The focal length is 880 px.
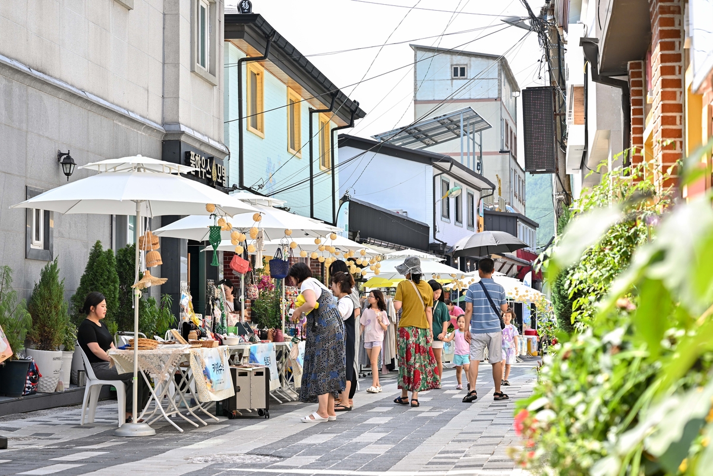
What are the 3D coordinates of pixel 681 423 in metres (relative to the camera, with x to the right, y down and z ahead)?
(0.47, 0.27, 1.27)

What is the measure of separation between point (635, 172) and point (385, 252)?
21390 mm

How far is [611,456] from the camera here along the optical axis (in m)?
1.67

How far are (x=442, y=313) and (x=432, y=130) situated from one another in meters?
26.8

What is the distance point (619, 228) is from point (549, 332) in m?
4.63

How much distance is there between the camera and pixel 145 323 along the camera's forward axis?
1274 cm

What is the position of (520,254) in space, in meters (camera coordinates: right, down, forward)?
(9.53, 0.98, 51.31)

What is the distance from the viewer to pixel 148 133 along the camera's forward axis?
15367 millimetres

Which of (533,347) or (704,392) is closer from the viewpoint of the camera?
(704,392)

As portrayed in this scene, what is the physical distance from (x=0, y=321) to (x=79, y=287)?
7.39 ft

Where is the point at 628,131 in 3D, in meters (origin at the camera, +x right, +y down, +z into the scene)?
(2.82, -1.10, 9.16)

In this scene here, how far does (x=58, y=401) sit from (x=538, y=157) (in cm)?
1041

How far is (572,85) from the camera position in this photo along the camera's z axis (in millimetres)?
14523

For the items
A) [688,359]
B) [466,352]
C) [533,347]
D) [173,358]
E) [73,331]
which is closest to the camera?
[688,359]

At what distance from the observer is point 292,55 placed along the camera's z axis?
2188 cm

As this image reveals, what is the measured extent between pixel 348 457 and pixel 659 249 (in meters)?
6.29

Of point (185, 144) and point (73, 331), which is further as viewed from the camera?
point (185, 144)

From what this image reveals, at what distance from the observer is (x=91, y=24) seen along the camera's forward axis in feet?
43.8

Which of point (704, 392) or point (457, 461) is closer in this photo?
point (704, 392)

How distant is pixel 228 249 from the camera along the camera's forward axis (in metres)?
14.3

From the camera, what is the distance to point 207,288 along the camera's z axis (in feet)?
59.2

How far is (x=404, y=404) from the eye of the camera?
1186 centimetres

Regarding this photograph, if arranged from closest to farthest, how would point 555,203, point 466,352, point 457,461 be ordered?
point 457,461 → point 466,352 → point 555,203
